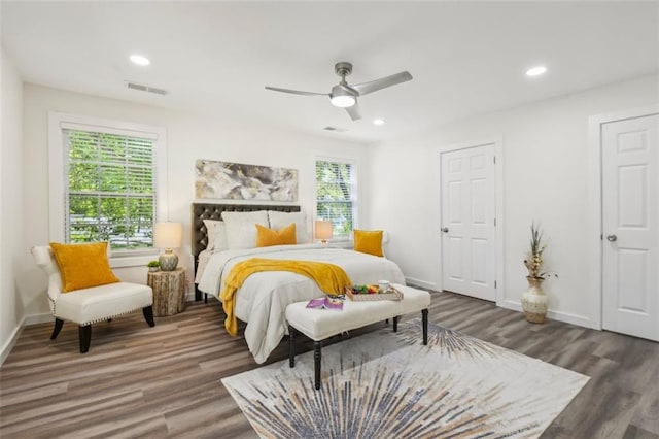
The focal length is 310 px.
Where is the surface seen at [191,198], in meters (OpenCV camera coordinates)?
(-1.93, -0.29, 4.36)

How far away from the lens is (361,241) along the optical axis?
17.6 feet

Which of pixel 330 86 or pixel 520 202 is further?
pixel 520 202

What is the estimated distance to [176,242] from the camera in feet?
12.6

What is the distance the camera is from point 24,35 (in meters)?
2.46

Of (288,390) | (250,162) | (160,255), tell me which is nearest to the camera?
(288,390)

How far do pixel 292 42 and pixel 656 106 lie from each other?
11.4ft

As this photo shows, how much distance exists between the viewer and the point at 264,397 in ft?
6.82

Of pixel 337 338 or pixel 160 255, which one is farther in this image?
pixel 160 255

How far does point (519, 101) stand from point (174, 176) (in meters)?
4.52

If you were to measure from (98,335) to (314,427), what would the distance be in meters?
2.56

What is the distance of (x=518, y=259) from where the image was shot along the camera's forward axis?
3988 mm

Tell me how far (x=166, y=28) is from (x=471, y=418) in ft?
11.1

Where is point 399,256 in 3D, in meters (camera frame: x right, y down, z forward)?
(1.24, 0.65, 5.57)

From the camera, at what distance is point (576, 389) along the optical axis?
2.17 metres

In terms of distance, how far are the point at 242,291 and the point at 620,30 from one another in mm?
3637

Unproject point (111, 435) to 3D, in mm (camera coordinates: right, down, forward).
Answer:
(-1204, 1193, 1727)

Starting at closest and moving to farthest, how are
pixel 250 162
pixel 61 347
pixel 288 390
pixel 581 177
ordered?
pixel 288 390 → pixel 61 347 → pixel 581 177 → pixel 250 162

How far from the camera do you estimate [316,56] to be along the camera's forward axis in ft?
8.93

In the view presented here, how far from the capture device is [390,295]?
8.63 ft

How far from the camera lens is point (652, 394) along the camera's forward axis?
2.11 metres

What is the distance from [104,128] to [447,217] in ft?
15.7
